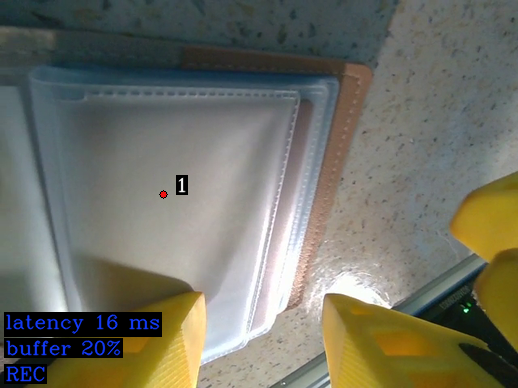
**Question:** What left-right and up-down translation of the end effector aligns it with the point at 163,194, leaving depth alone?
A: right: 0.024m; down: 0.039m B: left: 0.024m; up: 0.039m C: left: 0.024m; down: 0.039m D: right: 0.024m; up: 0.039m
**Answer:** B

